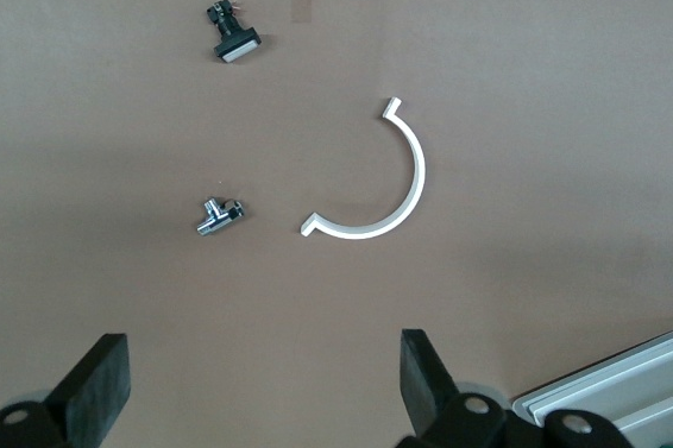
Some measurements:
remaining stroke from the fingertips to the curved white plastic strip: 38.7 cm.
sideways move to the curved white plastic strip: 3.6 cm to the right.
